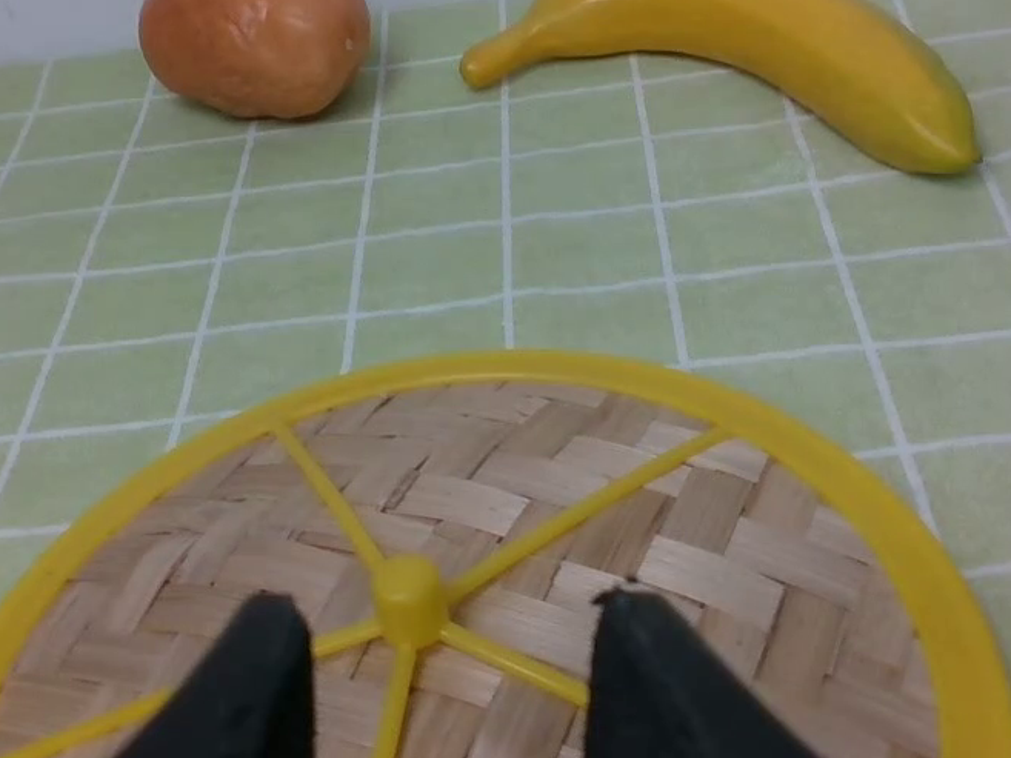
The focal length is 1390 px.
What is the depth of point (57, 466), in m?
0.360
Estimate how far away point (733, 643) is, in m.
0.269
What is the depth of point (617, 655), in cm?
10.3
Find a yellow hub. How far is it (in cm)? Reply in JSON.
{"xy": [410, 595], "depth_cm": 27.6}
